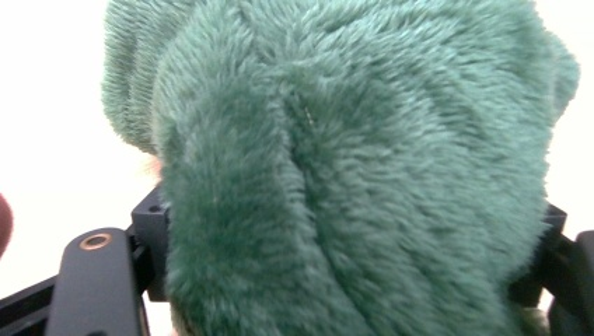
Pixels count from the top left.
Distance of the green plush toy located at (350, 174) from the lens? A rough figure will do. Answer in a sentence. -> The green plush toy located at (350, 174) sits 2 inches from the camera.
Could you estimate how far pixel (392, 28) is from the camera? A rough figure will do. Answer in a sentence. -> Pixel (392, 28) lies at roughly 2 inches from the camera.
distance pixel (392, 28) and the green plush toy located at (350, 174)
A rough figure will do. Answer in a sentence. -> The estimated distance from the green plush toy located at (350, 174) to pixel (392, 28) is 1 inch.
How far into the scene is pixel (464, 263), counting from the camera? A rough figure will do. Answer in a sentence. -> Pixel (464, 263) sits 2 inches from the camera.
